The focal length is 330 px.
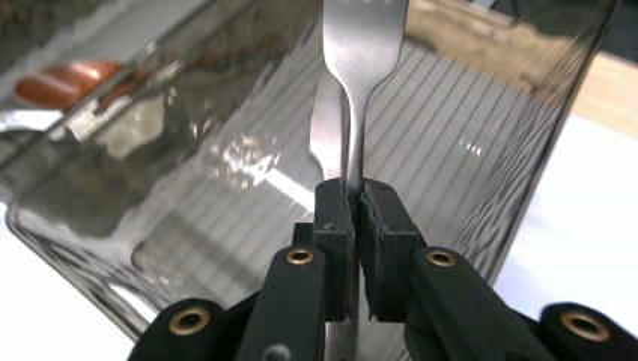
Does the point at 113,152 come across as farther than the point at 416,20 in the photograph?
No

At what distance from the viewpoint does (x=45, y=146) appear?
13.2 centimetres

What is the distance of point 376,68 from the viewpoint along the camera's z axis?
0.101 meters

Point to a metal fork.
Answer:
(361,45)

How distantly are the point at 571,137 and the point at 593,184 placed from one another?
0.034 meters

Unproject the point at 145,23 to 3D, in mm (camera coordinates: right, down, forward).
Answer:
(-145, -132, 272)

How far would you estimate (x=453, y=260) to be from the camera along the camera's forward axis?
68 mm

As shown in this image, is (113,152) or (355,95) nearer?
(355,95)

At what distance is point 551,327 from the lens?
2.14 inches

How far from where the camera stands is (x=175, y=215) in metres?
0.195

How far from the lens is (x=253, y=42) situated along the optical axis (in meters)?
0.200

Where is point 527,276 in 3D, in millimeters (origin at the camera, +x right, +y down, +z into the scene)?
(113, 52, 176)

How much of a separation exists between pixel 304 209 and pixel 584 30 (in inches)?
7.74

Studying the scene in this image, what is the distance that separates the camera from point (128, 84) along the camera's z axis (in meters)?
0.149

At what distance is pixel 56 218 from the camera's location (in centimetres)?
15.7

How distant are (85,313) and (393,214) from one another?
18.0 centimetres

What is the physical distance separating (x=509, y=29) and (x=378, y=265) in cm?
22.0

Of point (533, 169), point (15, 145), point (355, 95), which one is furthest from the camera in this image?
point (15, 145)
